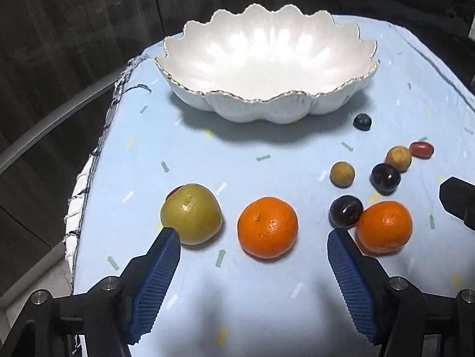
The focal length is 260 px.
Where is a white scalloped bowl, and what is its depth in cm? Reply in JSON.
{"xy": [283, 65], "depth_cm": 37.9}
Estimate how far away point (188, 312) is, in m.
0.173
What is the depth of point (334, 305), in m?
0.169
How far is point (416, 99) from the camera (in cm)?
31.9
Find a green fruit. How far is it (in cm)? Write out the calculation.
Position in the image: (191, 211)
Edge pixels: (171, 194), (215, 234)
Apparent size = √((215 − 171)² + (234 − 194)²) = 59 px
Actual size ≈ 4.5 cm
Distance from the camera = focal length × actual size / apparent size = 260 × 4.5 / 59 = 19.8 cm
